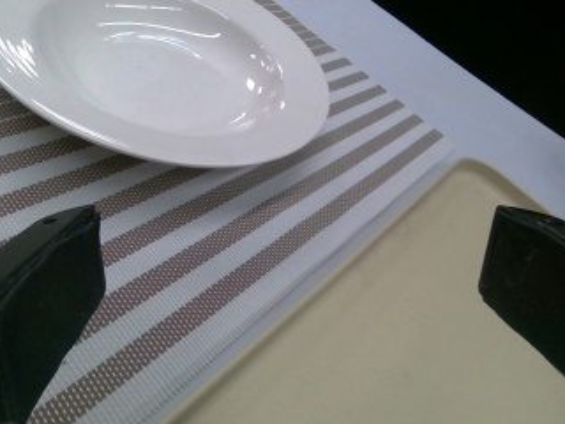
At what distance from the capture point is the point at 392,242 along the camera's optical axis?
0.792 ft

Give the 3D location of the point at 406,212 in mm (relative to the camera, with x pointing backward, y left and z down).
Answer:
(-260, -81, 1)

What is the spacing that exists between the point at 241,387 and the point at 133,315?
0.175 ft

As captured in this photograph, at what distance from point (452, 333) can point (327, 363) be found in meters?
0.084

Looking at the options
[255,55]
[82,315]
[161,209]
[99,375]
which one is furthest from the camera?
[255,55]

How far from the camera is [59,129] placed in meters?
0.198

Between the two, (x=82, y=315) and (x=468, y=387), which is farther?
(x=468, y=387)

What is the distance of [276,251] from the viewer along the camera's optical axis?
0.676 feet

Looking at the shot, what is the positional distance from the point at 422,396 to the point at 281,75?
0.213 meters

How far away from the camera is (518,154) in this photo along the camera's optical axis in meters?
0.406

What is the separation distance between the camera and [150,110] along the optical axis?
0.748 feet

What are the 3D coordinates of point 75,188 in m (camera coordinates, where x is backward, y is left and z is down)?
(-0.180, 0.102, -0.012)

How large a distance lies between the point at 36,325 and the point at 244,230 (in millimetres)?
147

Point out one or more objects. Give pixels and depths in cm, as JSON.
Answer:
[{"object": "pale blue worktop cover", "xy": [486, 113], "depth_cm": 43.9}, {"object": "glossy white shallow ceramic plate", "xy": [142, 75], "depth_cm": 24.4}, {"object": "beige plastic tray", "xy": [406, 345], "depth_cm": 19.9}, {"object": "brown-and-white striped woven placemat", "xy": [230, 257], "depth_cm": 19.2}]

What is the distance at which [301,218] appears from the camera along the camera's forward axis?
0.752 feet

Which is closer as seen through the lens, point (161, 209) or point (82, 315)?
point (82, 315)

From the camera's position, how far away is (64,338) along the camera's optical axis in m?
0.070

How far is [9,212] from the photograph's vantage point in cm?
16.0
